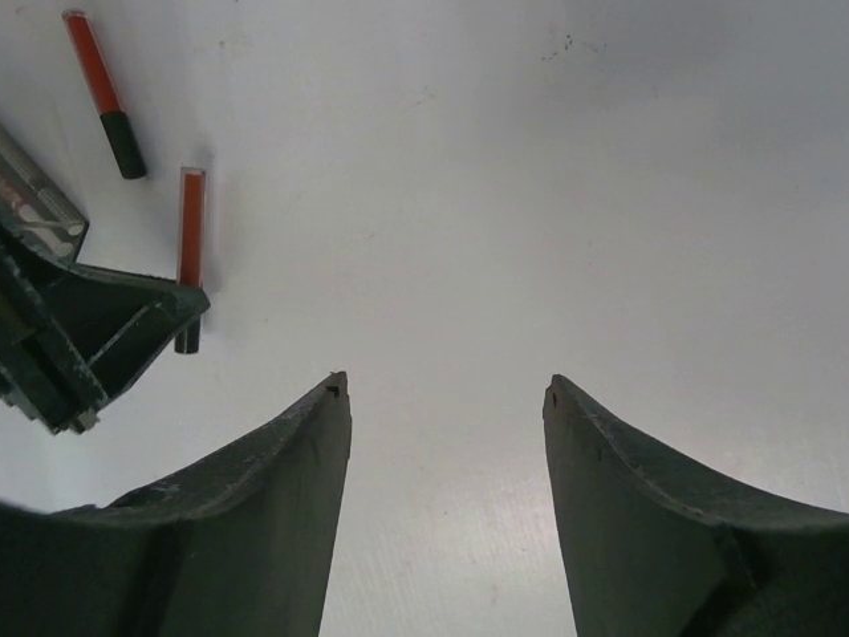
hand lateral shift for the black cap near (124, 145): left: 19.1 centimeters
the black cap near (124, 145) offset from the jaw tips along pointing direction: 20.8 centimeters
